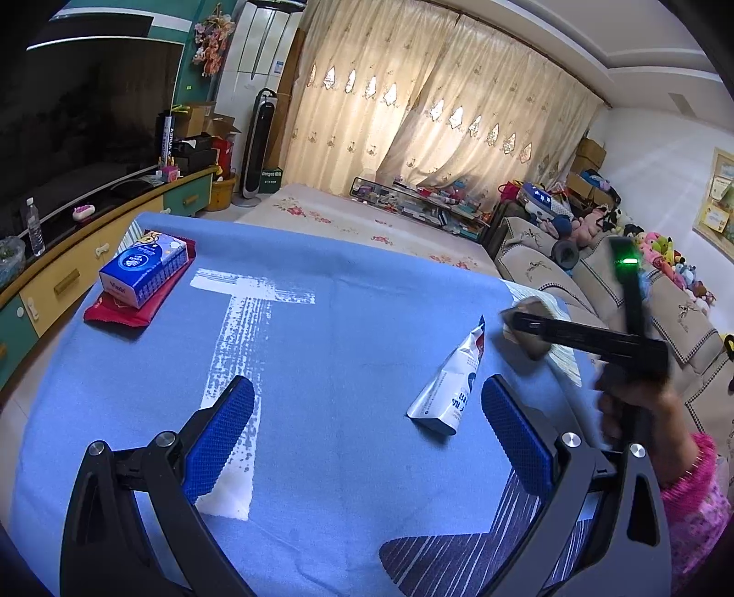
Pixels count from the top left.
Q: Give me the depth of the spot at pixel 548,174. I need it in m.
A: Looking through the camera, the spot at pixel 548,174 is about 2.250 m away.
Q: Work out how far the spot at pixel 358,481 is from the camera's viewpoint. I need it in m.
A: In this image, the depth of the spot at pixel 358,481 is roughly 0.143 m.
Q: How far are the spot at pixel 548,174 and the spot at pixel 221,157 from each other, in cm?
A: Measured point to point, the spot at pixel 548,174 and the spot at pixel 221,157 are 304.1 cm apart.
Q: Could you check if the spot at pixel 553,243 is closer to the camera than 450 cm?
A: yep
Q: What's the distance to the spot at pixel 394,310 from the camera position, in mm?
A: The spot at pixel 394,310 appears at a camera distance of 279 mm.
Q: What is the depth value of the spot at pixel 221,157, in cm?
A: The spot at pixel 221,157 sits 174.5 cm from the camera.
